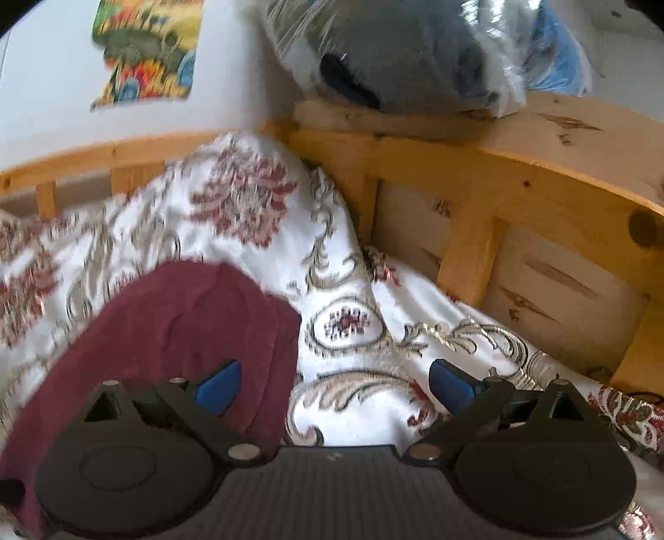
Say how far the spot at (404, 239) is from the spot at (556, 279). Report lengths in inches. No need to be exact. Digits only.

8

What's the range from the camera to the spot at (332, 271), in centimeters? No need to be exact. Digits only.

32

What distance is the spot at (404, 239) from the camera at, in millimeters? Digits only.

371

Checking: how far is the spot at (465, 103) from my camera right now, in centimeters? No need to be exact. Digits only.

17

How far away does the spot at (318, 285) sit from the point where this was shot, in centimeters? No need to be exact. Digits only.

31

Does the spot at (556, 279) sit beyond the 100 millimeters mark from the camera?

Yes

